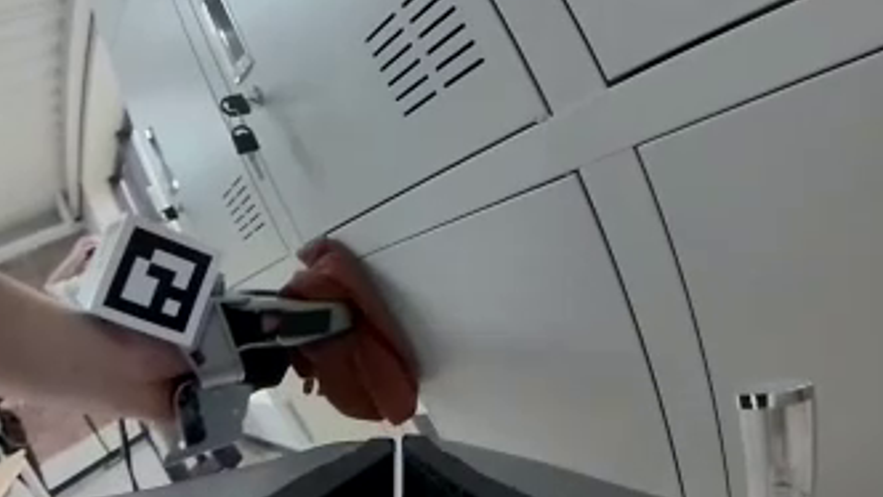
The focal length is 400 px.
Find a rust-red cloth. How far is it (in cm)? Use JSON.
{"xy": [363, 370], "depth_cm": 31.1}
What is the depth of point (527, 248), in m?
0.22
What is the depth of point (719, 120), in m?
0.14
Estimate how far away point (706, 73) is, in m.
0.13
